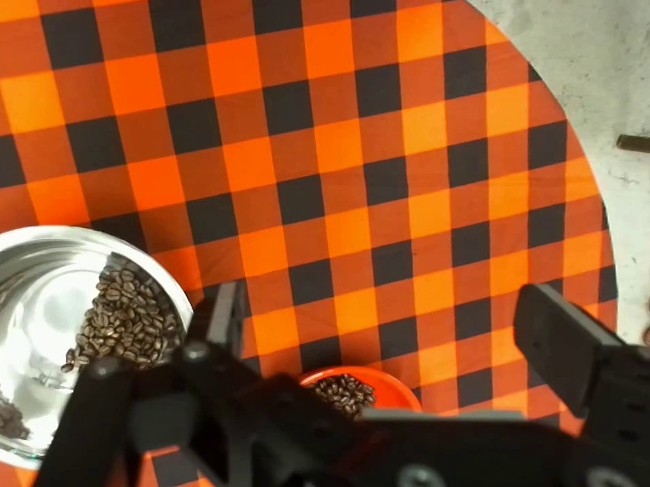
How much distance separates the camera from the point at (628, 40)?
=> Its depth is about 1262 millimeters.
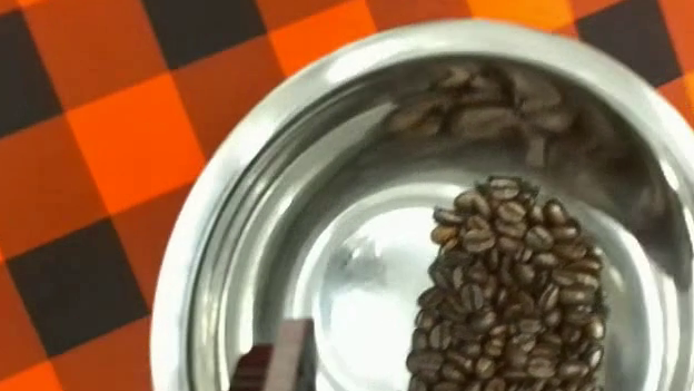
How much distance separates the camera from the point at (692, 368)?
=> Its depth is about 287 millimeters.
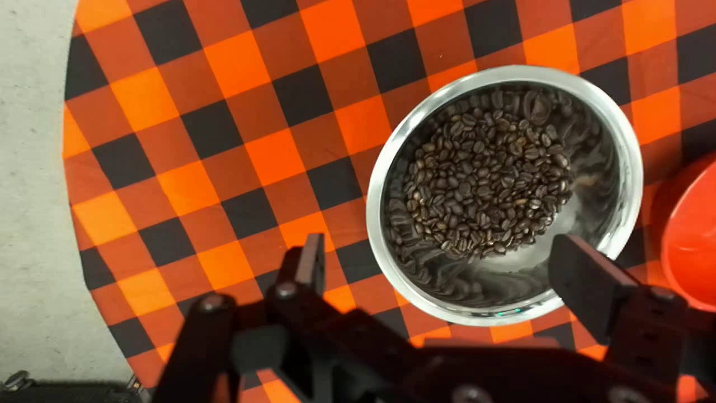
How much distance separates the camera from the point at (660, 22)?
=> Its depth is about 326 millimeters.
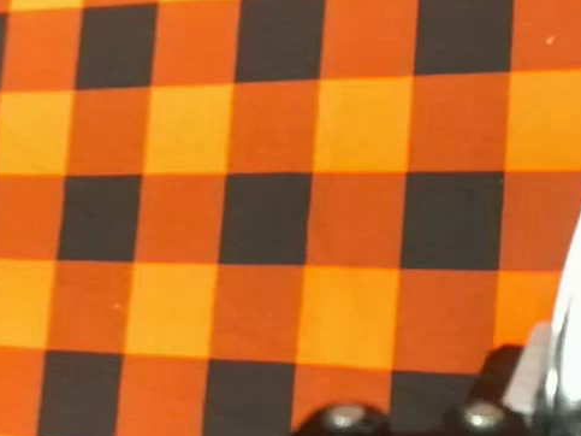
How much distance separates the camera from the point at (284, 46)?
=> Its depth is about 398 millimeters.
